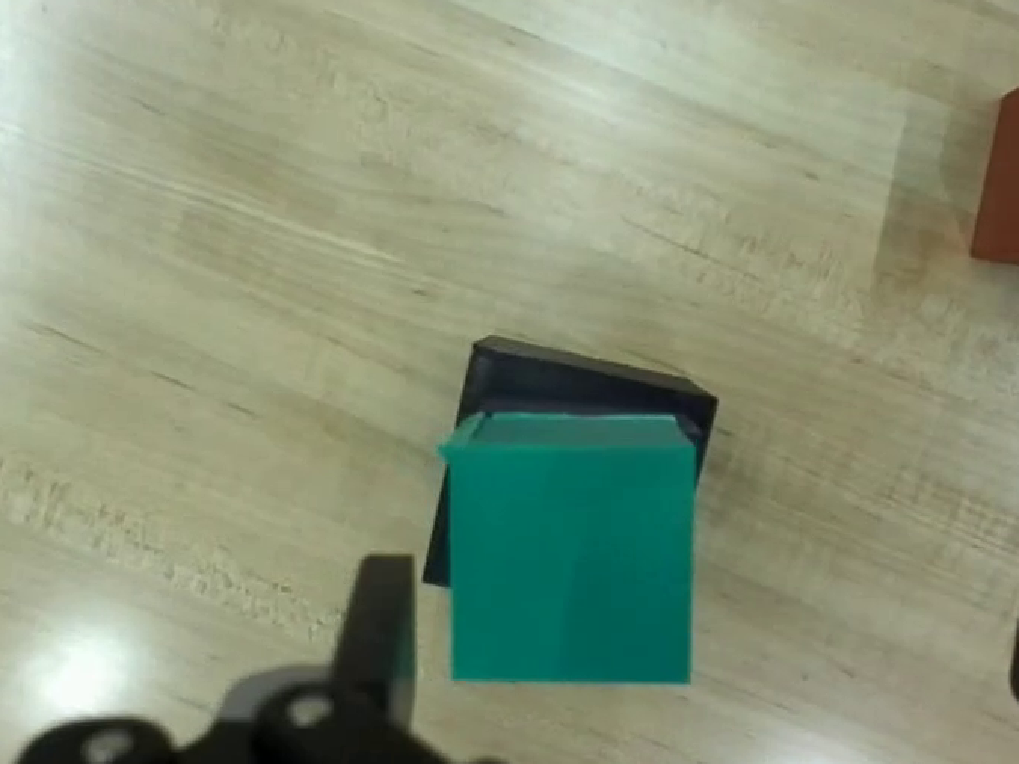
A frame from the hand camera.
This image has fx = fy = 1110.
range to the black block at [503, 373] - 29.2cm
